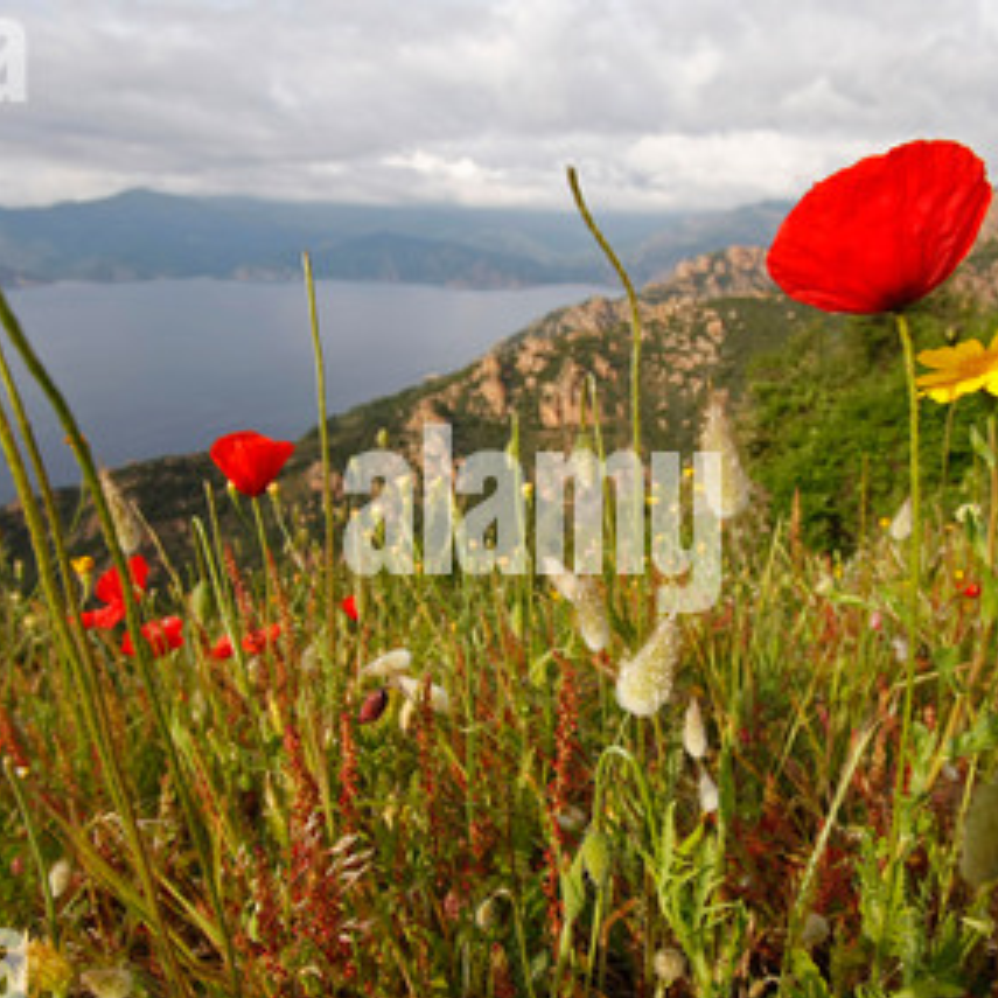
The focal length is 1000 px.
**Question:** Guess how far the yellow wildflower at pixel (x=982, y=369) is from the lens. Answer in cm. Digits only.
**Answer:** 36.0

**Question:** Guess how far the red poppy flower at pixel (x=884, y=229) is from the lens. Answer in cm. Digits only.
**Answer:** 26.1

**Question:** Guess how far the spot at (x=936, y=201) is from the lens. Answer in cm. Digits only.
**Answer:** 26.0

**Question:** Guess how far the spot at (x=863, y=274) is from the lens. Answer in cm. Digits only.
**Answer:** 26.8

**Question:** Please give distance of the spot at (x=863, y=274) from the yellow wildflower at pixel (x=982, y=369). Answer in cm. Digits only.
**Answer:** 11.7

